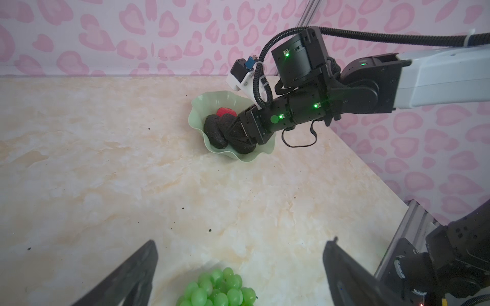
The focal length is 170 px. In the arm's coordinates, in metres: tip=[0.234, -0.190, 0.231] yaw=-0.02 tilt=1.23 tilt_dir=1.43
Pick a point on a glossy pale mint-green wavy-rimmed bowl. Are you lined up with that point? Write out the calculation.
Glossy pale mint-green wavy-rimmed bowl: at (213, 100)
Where the gripper would land, going straight down: (193, 290)
Gap right in the image: about -0.014 m (measured in the arm's xy plane; from this camera angle, the point appears right of the landing spot)
Gap up in the image: about 0.392 m
Image right, in the arm's axes = (cos(yaw), sin(yaw)) = (cos(-0.02), sin(-0.02)) = (1.000, -0.020)
Image up, in the arm's axes = (-sin(yaw), cos(yaw)) = (0.020, 1.000)
Move = gap right * image right + gap up * image up = -0.014 * (1.000, -0.020) + 0.392 * (0.020, 1.000) = (-0.006, 0.392) m
Goal = tip + move = (0.234, -0.190) + (-0.006, 0.392) = (0.228, 0.202) m
Distance to move = sqrt((-0.006)^2 + 0.392^2) = 0.392 m
Lined up (within 0.02 m)? 0.392 >= 0.02, so no
